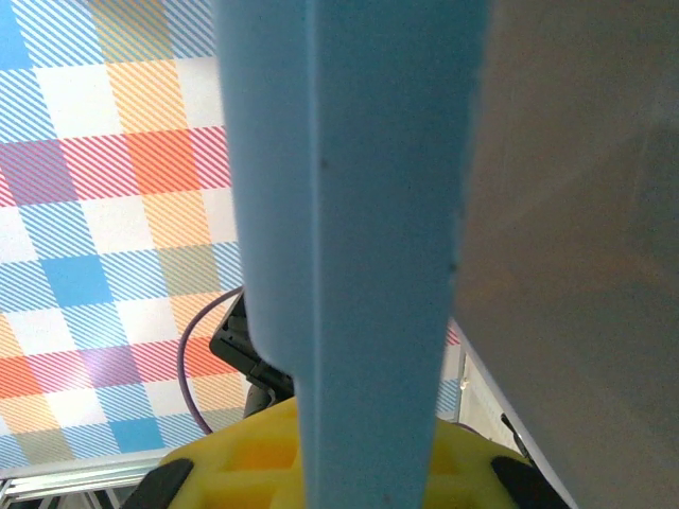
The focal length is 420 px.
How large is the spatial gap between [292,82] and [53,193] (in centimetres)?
67.9

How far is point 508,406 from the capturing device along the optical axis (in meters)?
0.239

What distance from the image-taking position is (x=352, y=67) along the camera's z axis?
0.040 m

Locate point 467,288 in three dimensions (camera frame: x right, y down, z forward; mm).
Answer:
(111, 28, 349)

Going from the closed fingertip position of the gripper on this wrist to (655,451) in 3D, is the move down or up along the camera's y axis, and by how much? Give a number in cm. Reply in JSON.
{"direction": "down", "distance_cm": 6.0}

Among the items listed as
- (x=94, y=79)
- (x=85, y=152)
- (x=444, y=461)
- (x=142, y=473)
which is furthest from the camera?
(x=142, y=473)

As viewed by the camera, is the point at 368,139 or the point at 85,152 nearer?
the point at 368,139

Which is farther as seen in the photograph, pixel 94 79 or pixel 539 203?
pixel 94 79

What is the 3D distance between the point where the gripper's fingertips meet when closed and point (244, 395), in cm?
74.6

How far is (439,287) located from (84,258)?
71.2 cm

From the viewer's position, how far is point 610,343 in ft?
0.899

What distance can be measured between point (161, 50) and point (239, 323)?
0.372m

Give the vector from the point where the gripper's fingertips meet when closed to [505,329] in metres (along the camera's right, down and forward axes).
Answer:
(0.121, 0.018, 0.206)

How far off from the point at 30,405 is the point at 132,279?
341 mm

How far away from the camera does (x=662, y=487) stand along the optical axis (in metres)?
0.184

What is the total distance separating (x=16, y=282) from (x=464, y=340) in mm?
683

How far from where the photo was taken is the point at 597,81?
12.64 inches

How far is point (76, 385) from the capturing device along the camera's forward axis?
743 millimetres

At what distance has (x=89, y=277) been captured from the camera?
0.653m

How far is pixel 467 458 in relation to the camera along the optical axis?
62 millimetres

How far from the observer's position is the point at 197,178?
60.2 centimetres

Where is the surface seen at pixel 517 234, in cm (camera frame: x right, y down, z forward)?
(15.9, -1.8, 36.1)

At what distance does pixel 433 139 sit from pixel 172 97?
0.591 meters

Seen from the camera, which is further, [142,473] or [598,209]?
[142,473]

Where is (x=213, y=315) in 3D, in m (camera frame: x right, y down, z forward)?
(-0.203, 0.100, 0.699)

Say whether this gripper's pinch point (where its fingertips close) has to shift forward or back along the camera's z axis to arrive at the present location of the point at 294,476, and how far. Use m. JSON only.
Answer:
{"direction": "back", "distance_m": 0.034}

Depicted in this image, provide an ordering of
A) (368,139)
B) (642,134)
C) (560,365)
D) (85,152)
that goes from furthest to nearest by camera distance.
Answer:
(85,152)
(642,134)
(560,365)
(368,139)
